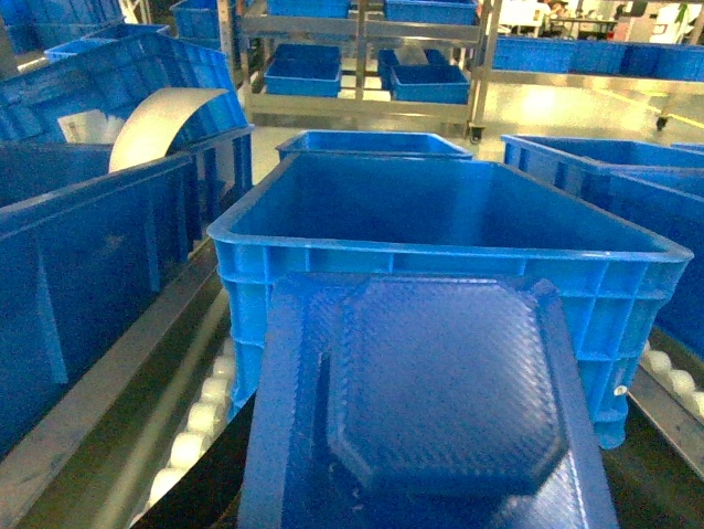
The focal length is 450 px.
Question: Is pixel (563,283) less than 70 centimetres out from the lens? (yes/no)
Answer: Yes

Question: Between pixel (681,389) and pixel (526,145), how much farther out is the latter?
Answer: 48.1 centimetres

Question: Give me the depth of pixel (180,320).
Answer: 47.9 centimetres

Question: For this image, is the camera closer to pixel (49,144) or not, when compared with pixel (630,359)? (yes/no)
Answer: No

